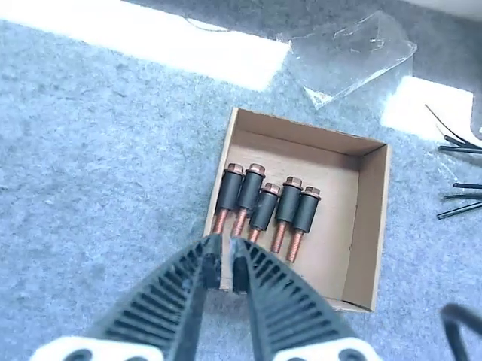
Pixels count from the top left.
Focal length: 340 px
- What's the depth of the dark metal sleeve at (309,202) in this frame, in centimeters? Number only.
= 32.5
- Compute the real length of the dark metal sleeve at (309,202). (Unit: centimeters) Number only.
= 3.4
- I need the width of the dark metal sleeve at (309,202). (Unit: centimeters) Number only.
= 1.7
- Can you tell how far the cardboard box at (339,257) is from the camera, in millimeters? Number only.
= 338
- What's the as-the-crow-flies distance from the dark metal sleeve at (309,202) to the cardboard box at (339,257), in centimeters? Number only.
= 6.5
